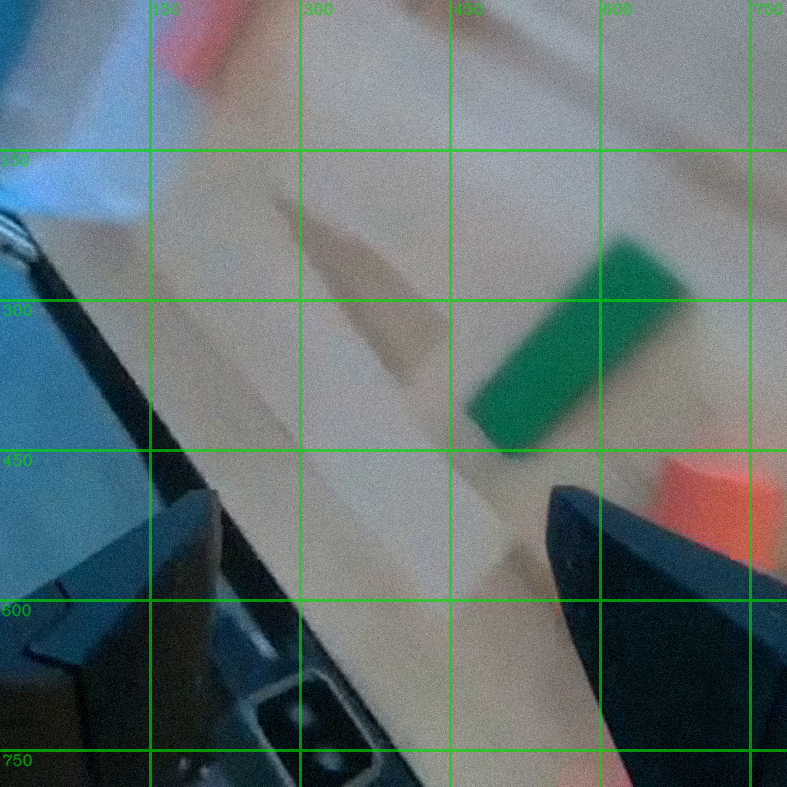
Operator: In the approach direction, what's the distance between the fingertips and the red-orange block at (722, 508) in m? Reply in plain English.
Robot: 0.068 m ahead.
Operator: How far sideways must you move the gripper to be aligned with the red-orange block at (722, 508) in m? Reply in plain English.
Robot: My estimate is 0.094 m right.
